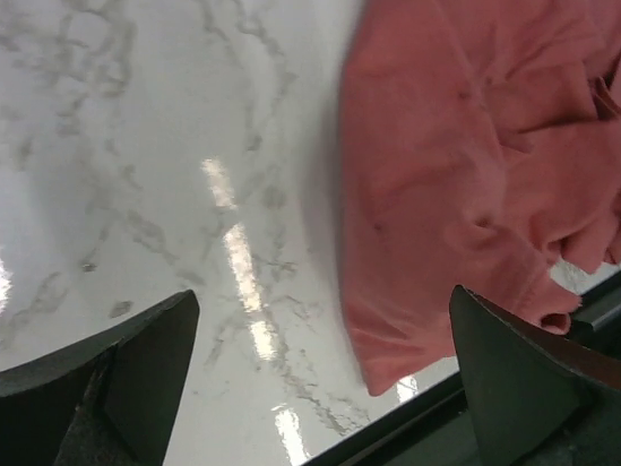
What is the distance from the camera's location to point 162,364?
4.64 inches

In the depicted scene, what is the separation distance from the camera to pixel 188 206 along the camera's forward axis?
0.22 metres

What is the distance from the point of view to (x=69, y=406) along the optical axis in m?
0.08

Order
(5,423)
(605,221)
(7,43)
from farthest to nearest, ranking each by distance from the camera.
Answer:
(605,221)
(7,43)
(5,423)

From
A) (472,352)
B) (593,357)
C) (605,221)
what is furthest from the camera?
(605,221)

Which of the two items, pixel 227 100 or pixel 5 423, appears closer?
pixel 5 423

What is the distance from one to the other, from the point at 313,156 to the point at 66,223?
12.5 cm

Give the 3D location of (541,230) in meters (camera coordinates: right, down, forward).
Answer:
(0.175, -0.002, 0.328)

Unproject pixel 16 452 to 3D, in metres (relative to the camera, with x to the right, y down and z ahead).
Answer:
(-0.042, 0.032, 0.064)

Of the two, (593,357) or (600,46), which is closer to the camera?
(593,357)

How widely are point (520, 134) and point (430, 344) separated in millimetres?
178

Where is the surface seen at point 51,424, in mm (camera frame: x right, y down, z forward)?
(-42, 31, 71)

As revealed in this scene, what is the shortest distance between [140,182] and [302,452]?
190 mm

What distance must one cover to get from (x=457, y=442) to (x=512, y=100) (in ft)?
0.86

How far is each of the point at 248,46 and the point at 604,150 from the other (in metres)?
0.25

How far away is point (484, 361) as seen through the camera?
0.12 metres

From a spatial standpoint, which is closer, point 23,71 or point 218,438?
point 23,71

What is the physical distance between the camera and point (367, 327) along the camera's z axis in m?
0.25

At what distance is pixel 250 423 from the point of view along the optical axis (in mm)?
253

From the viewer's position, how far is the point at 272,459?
264 mm

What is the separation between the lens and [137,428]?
0.334ft

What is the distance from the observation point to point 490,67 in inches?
11.38
